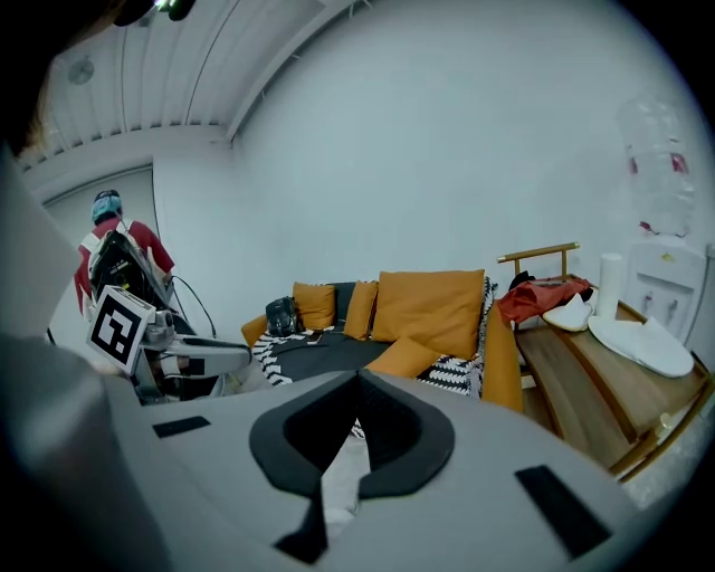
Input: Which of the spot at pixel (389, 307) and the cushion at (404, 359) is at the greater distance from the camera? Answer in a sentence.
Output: Looking at the spot at pixel (389, 307) and the cushion at (404, 359), the one further back is the spot at pixel (389, 307).
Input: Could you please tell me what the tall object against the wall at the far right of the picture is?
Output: It is a water dispenser with a large clear bottle on top.
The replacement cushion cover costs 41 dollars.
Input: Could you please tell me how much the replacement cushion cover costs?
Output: 41 dollars
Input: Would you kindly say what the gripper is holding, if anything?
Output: Nothing, it's empty.
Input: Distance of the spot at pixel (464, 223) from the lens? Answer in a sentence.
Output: The range from the camera to the spot at pixel (464, 223) is 0.685 m.
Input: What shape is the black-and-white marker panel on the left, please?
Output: The marker panel is square.
